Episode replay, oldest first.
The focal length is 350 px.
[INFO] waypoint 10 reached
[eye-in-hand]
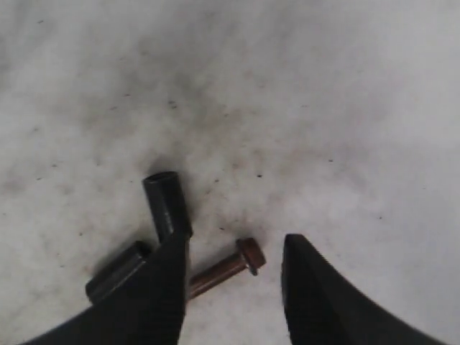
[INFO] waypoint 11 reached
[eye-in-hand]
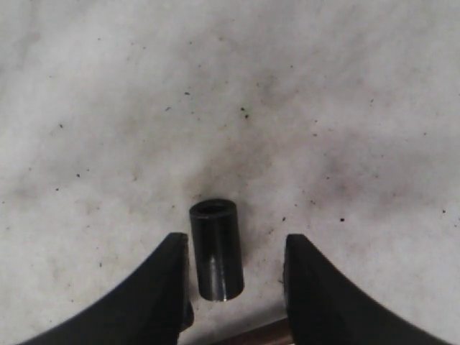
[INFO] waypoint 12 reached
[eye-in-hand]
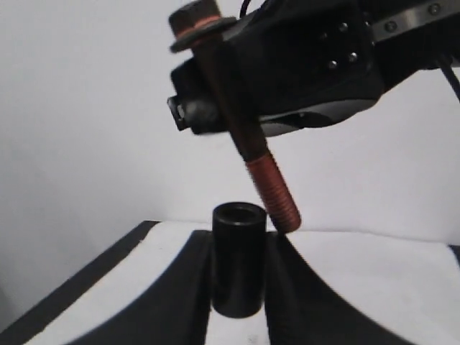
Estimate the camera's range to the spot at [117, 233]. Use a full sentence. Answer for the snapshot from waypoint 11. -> The scene depth at the spot at [117, 233] is 14.6 cm.
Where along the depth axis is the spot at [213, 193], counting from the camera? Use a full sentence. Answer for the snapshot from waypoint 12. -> In camera coordinates, the spot at [213, 193] has a depth of 75.9 cm.
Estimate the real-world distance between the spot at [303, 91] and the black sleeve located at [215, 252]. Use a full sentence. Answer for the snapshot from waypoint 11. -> The segment joining the spot at [303, 91] and the black sleeve located at [215, 252] has a length of 6.9 cm.
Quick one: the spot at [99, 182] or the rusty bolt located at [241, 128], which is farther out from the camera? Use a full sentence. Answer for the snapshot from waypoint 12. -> Of the rusty bolt located at [241, 128] and the spot at [99, 182], the one with the larger depth is the spot at [99, 182].
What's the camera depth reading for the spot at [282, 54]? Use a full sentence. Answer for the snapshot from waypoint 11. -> Judging by eye, the spot at [282, 54] is 13.2 cm from the camera.
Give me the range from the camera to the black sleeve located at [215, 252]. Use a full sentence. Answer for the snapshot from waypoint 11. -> The range from the camera to the black sleeve located at [215, 252] is 13.3 cm.
